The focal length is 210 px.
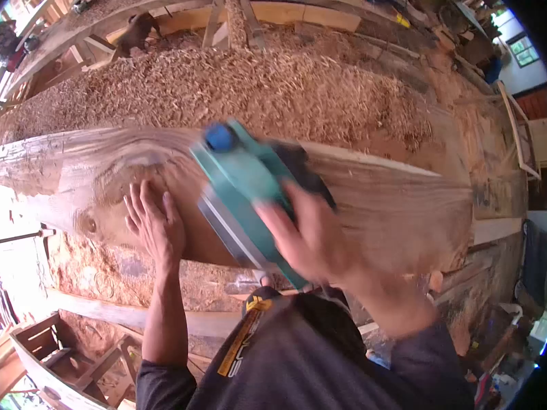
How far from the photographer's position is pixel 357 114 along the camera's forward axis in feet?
1.488

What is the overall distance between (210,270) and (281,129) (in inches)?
44.46

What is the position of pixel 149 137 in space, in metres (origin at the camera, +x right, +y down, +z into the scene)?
(-0.248, -0.139, 0.357)

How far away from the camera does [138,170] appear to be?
35.3cm

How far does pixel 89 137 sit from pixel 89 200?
0.512 ft

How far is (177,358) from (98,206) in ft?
1.155

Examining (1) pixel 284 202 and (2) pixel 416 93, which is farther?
(2) pixel 416 93

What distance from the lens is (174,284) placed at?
12.40 inches

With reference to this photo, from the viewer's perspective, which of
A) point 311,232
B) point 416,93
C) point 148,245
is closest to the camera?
point 311,232

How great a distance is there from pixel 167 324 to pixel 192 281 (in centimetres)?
110.3

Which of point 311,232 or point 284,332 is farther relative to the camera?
point 284,332

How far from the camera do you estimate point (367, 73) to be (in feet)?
1.501

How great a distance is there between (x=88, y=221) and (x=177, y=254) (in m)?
0.260

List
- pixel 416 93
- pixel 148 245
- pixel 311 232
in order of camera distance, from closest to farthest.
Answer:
pixel 311 232, pixel 148 245, pixel 416 93

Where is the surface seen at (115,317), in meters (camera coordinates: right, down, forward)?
(-1.259, 0.921, 1.156)

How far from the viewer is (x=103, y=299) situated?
3.897 ft

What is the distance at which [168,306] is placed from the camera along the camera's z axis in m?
0.293

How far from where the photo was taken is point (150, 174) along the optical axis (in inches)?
13.98

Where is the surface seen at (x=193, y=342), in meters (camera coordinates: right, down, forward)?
(-0.602, 1.086, 1.299)

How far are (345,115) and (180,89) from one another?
1.302ft

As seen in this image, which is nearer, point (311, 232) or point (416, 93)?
point (311, 232)

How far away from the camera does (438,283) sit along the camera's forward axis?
1.467 m

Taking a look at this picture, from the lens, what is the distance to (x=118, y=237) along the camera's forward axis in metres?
0.347
